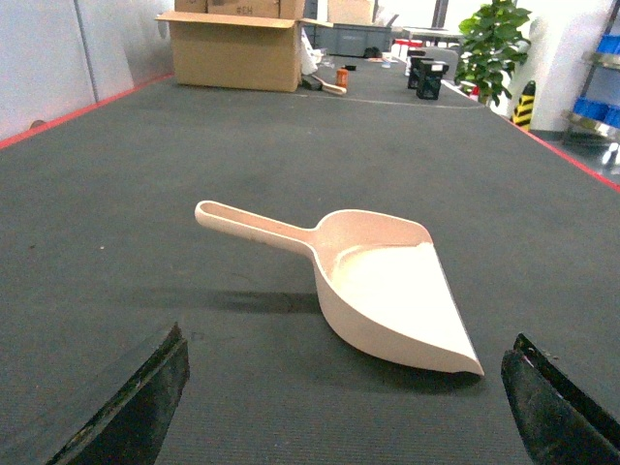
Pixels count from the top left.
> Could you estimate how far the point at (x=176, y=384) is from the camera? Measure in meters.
0.096 m
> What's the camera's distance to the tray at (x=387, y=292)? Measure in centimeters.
44.1 cm
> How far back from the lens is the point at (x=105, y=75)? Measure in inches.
46.8 in
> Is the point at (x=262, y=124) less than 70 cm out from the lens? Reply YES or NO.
NO
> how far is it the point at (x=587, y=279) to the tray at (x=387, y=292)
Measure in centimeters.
27.1 cm
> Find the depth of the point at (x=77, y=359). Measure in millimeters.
338 mm
